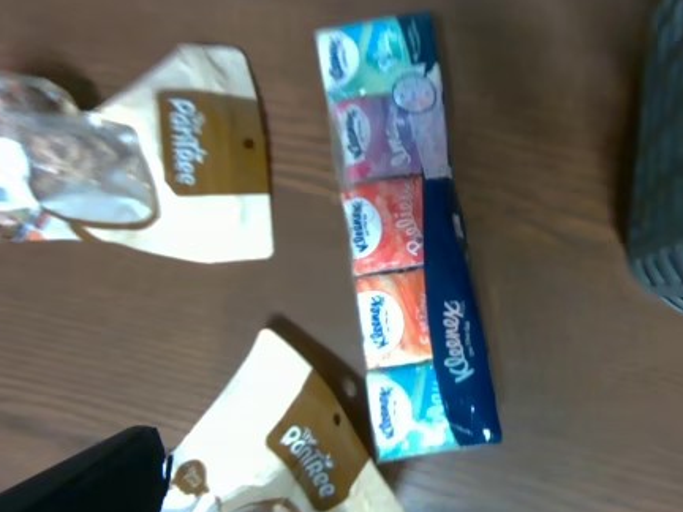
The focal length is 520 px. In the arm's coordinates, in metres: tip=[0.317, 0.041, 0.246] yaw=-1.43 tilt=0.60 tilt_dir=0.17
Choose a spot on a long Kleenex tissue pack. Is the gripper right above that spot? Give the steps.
Long Kleenex tissue pack: pixel (430, 395)
Going straight down, the gripper lands at: (411, 385)
Offset right in the picture ≈ 0.011 m
Offset up in the picture ≈ -0.006 m
Picture right, in the arm's axes = (cos(yaw), sin(yaw)) = (cos(-1.43), sin(-1.43)) = (0.140, -0.990)
Picture up, in the arm's axes = (-sin(yaw), cos(yaw)) = (0.990, 0.140)
Move = offset right × picture right + offset up × picture up = 0.011 × (0.140, -0.990) + (-0.006) × (0.990, 0.140) = (-0.004, -0.012) m
New position = tip + move = (0.317, 0.041) + (-0.004, -0.012) = (0.313, 0.029) m
Distance to move = √((-0.004)² + (-0.012)²) = 0.013 m
Lined up (within 0.02 m)? 0.013 < 0.02, so yes
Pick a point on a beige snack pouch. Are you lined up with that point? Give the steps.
Beige snack pouch: pixel (280, 495)
Going straight down, the gripper lands at: (411, 385)
Offset right in the picture ≈ -0.080 m
Offset up in the picture ≈ -0.070 m
Picture right, in the arm's axes = (cos(yaw), sin(yaw)) = (cos(-1.43), sin(-1.43)) = (0.140, -0.990)
Picture up, in the arm's axes = (-sin(yaw), cos(yaw)) = (0.990, 0.140)
Move = offset right × picture right + offset up × picture up = -0.080 × (0.140, -0.990) + (-0.070) × (0.990, 0.140) = (-0.081, 0.069) m
New position = tip + move = (0.317, 0.041) + (-0.081, 0.069) = (0.236, 0.110) m
Distance to move = √((-0.081)² + 0.069²) = 0.106 m
Lined up (within 0.02 m)? 0.106 ≥ 0.02, so no
